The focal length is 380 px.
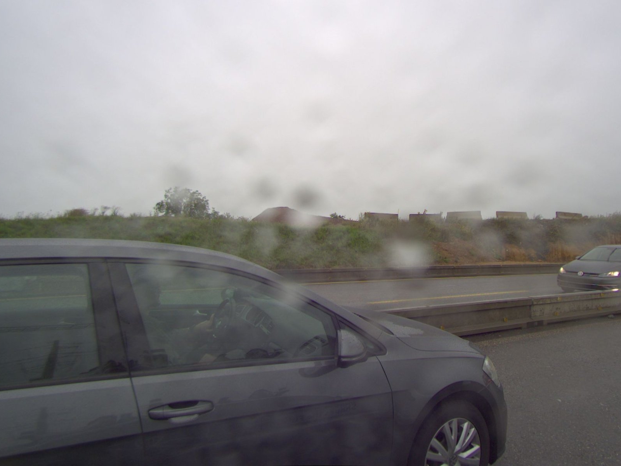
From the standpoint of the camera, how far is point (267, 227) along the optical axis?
22.5 m

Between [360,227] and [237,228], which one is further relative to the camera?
[360,227]

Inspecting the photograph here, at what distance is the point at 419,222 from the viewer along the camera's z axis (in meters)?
29.5

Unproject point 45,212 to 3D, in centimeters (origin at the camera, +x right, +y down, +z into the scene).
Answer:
(-1248, -94, 1841)

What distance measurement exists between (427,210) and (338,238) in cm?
1518

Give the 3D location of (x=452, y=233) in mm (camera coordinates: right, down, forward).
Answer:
(10869, 53, 28917)

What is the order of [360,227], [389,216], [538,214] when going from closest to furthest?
[360,227]
[389,216]
[538,214]

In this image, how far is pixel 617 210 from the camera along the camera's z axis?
37737mm

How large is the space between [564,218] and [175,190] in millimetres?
55464

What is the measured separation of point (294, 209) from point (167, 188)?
3439 centimetres

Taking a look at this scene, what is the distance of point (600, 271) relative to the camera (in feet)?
36.4

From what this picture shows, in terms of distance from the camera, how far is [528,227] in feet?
113

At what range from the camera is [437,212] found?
33.5m

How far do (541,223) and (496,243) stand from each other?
268 inches

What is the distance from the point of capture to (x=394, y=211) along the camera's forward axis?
34.1 m

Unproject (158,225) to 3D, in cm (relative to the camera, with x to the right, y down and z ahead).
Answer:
(-769, -37, 1960)

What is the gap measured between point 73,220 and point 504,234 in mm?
32192

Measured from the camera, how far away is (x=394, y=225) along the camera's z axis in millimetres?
27294

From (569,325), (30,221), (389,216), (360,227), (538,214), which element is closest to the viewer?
(569,325)

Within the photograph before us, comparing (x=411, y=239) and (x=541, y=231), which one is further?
(x=541, y=231)

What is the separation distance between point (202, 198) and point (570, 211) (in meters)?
54.5

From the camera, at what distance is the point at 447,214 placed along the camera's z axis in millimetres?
34238

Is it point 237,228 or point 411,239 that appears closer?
point 237,228
